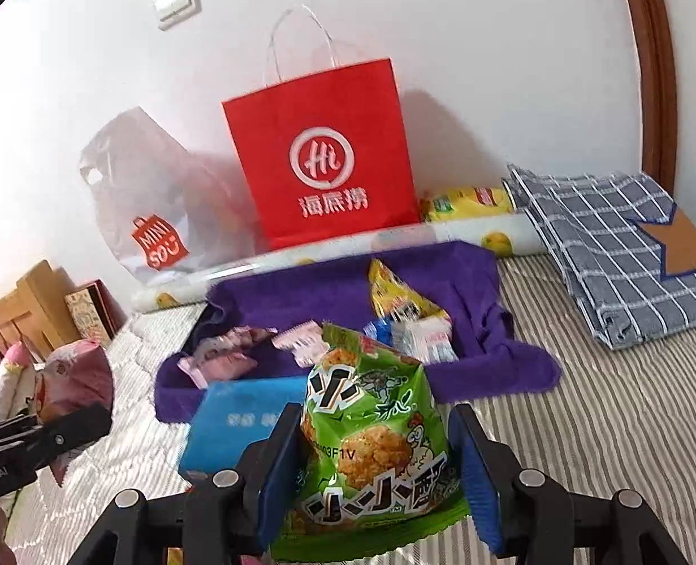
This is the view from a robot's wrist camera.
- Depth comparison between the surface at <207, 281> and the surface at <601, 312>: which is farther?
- the surface at <207, 281>
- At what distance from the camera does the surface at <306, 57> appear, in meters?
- 0.475 meters
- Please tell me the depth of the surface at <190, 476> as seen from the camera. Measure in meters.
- 0.198 meters
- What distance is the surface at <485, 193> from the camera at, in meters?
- 0.507 meters
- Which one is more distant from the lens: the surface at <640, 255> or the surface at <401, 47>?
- the surface at <401, 47>
